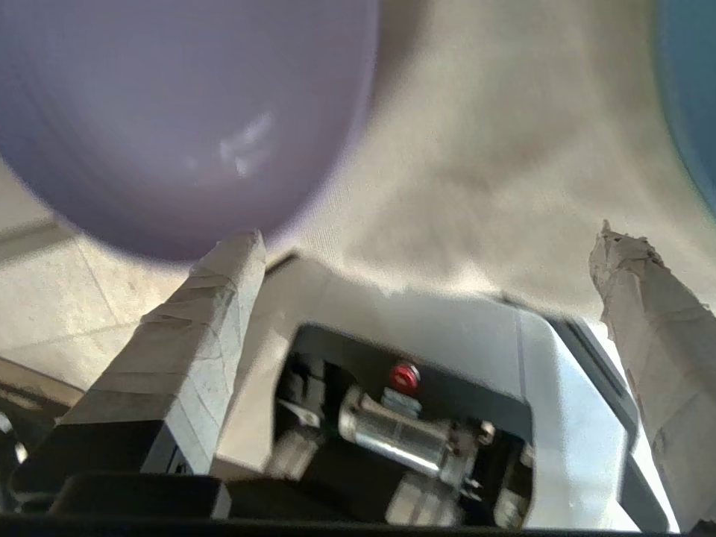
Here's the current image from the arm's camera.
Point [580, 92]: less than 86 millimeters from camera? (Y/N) N
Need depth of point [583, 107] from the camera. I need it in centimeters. Depth: 13.4 centimeters.
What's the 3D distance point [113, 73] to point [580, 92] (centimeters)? Around 18.4 centimeters.
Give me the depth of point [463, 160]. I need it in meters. About 0.158 meters.
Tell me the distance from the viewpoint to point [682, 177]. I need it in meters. Roughly 0.126 meters.
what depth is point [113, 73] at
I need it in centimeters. Roughly 20.8 centimeters from the viewpoint.
